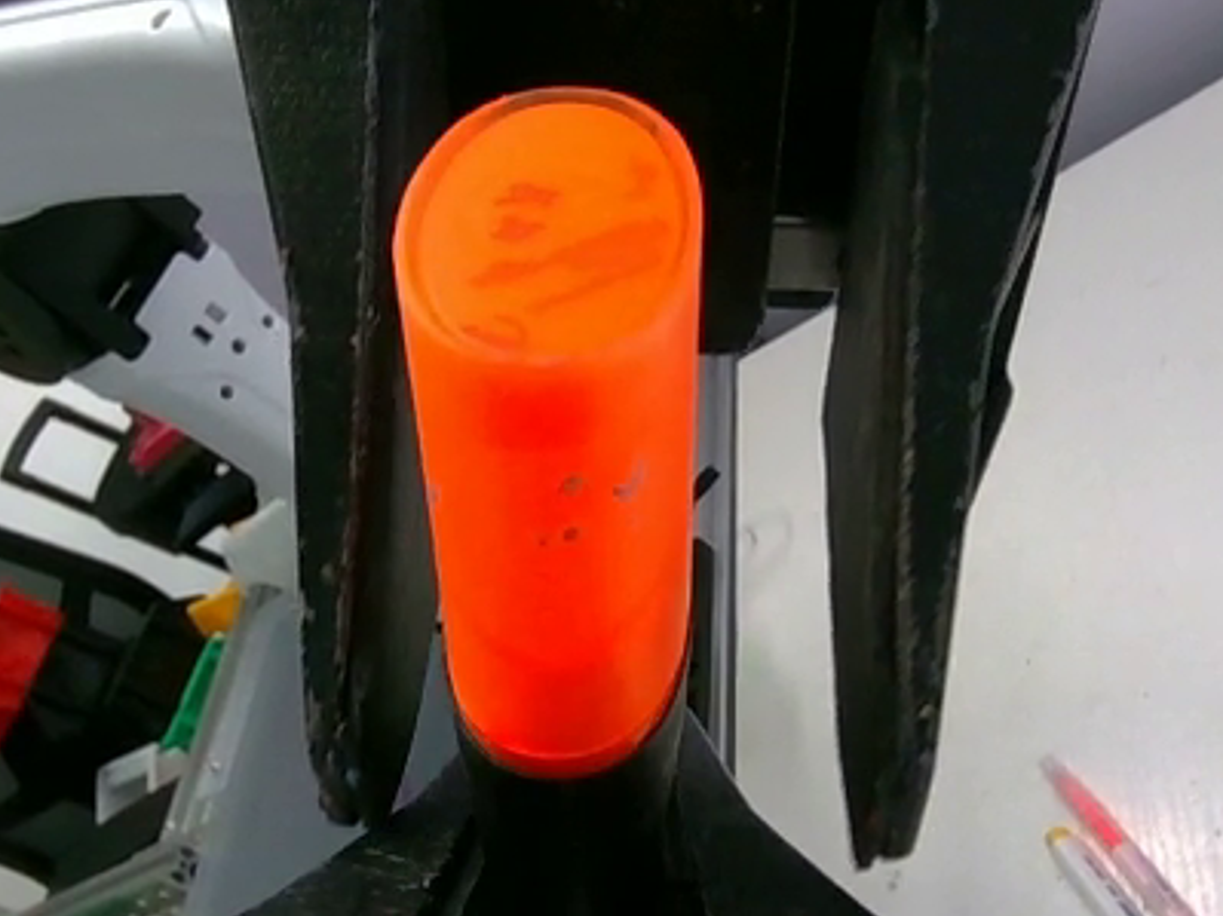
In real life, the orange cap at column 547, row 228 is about 0.05 m long.
